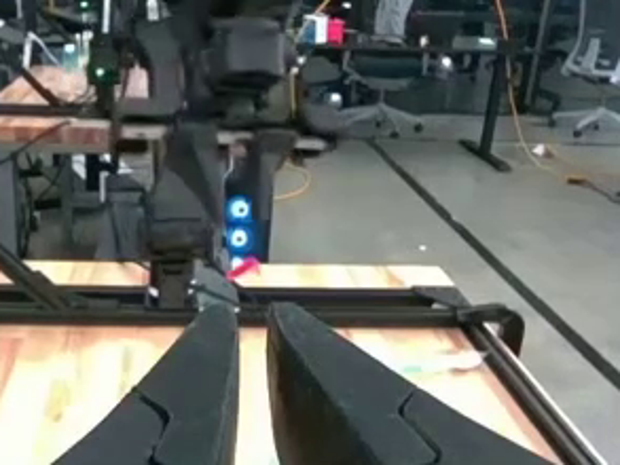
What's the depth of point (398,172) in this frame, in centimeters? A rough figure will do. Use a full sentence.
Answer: Measured from the camera, point (398,172) is 423 cm away.
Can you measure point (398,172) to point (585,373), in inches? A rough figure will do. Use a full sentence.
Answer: Between point (398,172) and point (585,373), the distance is 82 in.
